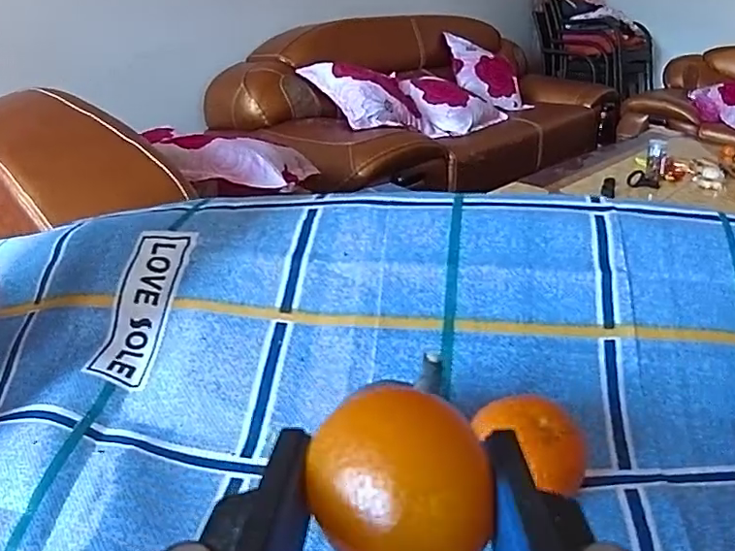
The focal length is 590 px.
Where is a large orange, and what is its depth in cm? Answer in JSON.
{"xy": [399, 484], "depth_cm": 9.5}
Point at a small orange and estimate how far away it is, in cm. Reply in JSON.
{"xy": [550, 440], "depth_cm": 19.7}
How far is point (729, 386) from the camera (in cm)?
25.3
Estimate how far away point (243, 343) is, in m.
0.272
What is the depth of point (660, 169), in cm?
161.0
